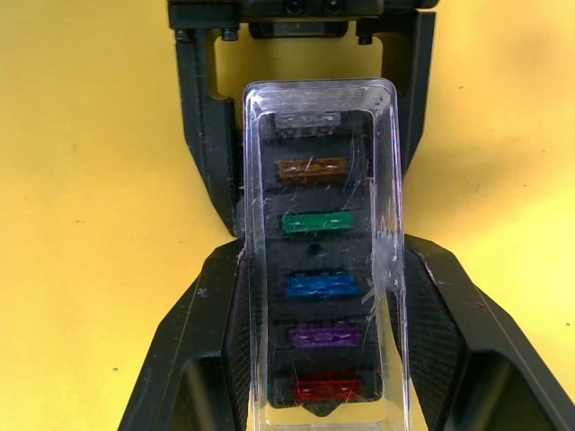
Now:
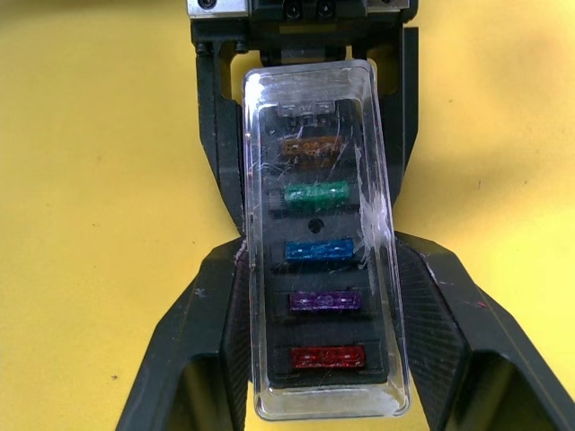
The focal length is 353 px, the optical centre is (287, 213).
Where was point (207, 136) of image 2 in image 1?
[192, 136]
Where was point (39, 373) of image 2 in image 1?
[43, 366]
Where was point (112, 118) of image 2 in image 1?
[84, 98]
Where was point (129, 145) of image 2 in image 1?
[106, 132]
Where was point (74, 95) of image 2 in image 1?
[35, 67]
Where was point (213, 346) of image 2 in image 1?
on the gripper
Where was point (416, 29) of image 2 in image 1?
[433, 14]
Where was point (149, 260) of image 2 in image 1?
[138, 259]
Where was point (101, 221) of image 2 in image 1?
[85, 217]
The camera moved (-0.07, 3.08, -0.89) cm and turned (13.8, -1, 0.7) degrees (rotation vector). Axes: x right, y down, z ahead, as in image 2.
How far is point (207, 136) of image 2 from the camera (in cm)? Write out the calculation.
Same point in image 1: (192, 136)
Lens distortion: small
Corrected for the turn = (192, 136) rotated by (-13.8, 1, -0.7) degrees = (200, 223)
Disparity in y = 223 − 136 = 87 px
Pixels from centre = 223 − 213 = 10 px
Depth = (focal length × move down − pixels from centre × move ahead) / disparity = (353 × 3.08 − 10 × (-0.89)) / 87 = (1087.24 − (-8.9)) / 87 = 1096.14 / 87 = 12.6 cm
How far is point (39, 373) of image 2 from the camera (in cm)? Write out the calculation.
Same point in image 1: (43, 366)
Lens distortion: small
Corrected for the turn = (43, 366) rotated by (-13.8, 1, -0.7) degrees = (19, 482)
Disparity in y = 482 − 373 = 109 px
Pixels from centre = 482 − 213 = 269 px
Depth = (focal length × move down − pixels from centre × move ahead) / disparity = (353 × 3.08 − 269 × (-0.89)) / 109 = (1087.24 − (-239.41)) / 109 = 1326.65 / 109 = 12.2 cm
